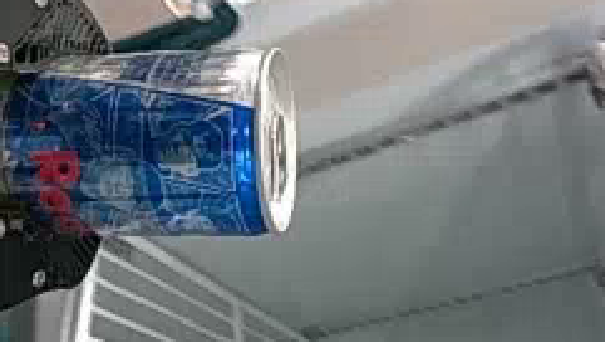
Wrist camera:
the spot at [76, 18] depth value: 15.9 centimeters
depth at the spot at [287, 340]: 52.3 centimeters
the spot at [302, 96] distance from lens: 26.0 centimeters
distance camera to the spot at [543, 66]: 25.9 centimeters
the spot at [533, 147] distance from viewpoint: 31.2 centimeters
farther from viewpoint the spot at [299, 215] vs the spot at [352, 272]: the spot at [352, 272]
